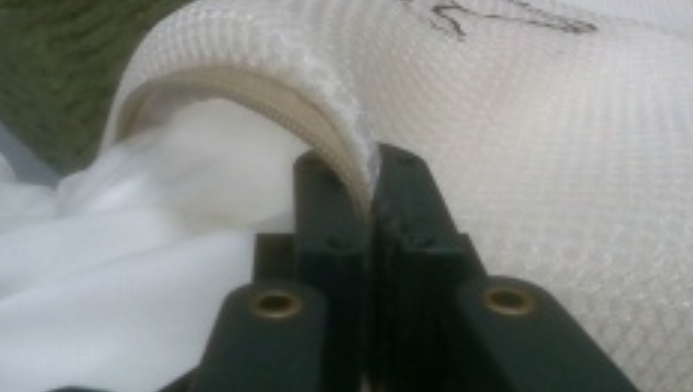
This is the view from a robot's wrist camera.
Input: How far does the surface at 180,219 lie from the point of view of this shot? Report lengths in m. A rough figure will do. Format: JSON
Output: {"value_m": 0.14}
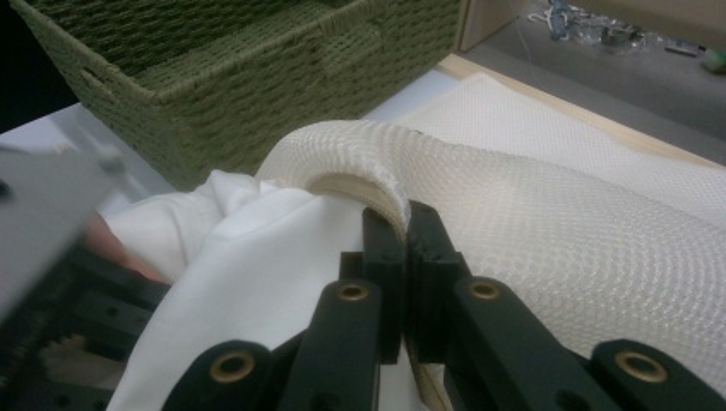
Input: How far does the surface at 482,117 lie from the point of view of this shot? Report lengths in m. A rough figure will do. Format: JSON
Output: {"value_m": 0.40}
